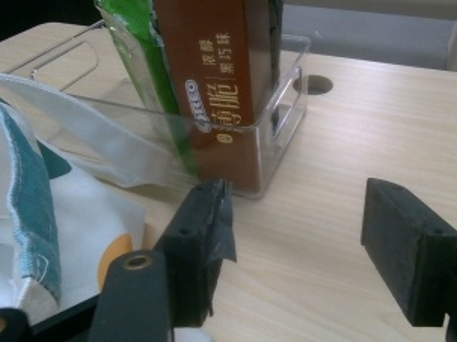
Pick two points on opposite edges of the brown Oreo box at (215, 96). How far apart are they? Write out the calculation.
Physical span ≈ 6.5 cm
Opposite edges: (179, 98), (271, 94)
Apparent span = √((271 - 179)² + (98 - 94)²) = 92 px
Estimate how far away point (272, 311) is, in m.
0.213
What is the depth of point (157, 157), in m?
0.242
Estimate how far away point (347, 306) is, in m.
0.212
